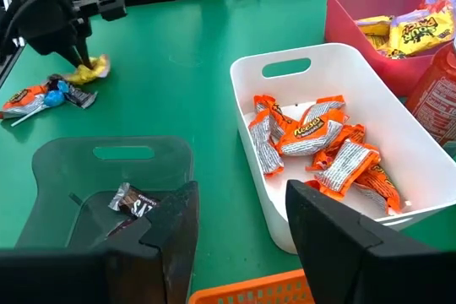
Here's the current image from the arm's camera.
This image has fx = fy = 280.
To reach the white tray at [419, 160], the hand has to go right.
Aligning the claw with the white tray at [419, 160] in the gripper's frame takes 15.8cm to the right and 3.1cm down.
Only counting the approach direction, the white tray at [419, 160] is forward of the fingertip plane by 11.2cm.
